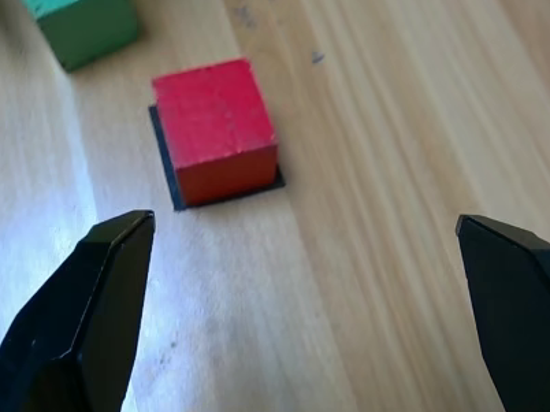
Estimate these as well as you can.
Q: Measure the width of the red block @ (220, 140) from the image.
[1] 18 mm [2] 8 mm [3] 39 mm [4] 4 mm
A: [3] 39 mm
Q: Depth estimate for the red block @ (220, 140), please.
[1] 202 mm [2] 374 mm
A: [1] 202 mm
